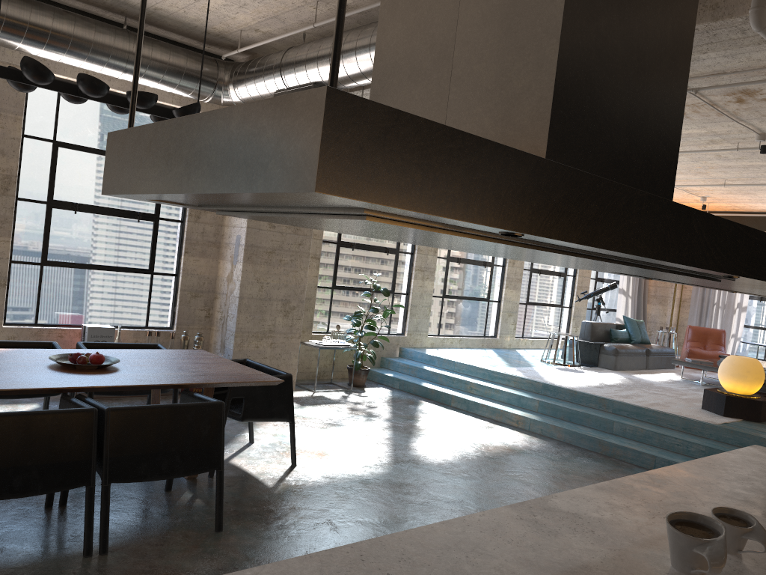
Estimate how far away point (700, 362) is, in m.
10.021
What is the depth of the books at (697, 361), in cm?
1002.1
